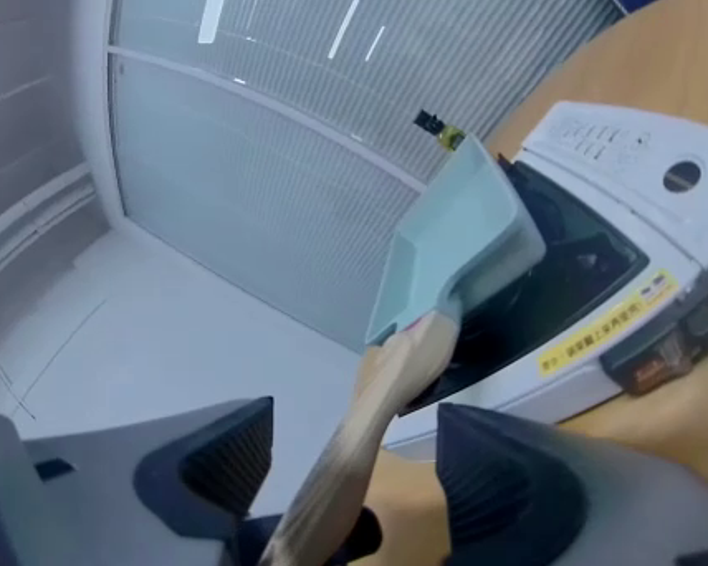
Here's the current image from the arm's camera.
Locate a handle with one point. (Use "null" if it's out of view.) (349, 434)
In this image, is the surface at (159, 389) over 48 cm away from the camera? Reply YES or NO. YES
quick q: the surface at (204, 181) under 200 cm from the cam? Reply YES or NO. YES
